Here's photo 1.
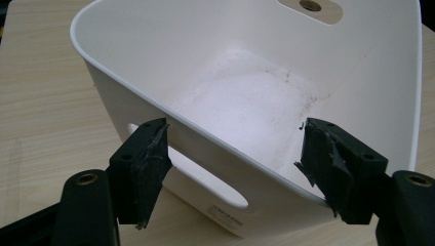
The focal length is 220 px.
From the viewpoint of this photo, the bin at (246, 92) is 29.9 cm away.
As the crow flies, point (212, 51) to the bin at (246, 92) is 7.5 cm.
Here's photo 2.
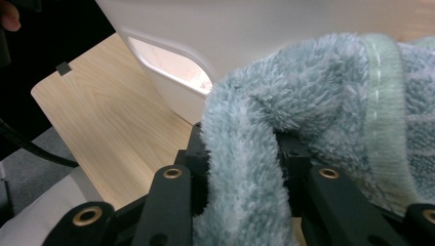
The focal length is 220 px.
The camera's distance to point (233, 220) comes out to 6.1 cm.
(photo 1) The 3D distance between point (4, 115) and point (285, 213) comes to 30.0 cm.
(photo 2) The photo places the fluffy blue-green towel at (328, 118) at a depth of 8.0 cm.
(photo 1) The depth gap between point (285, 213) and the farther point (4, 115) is 14.0 cm.
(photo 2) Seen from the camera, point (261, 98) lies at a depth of 7.7 cm.
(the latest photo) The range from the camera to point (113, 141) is 25.3 cm.
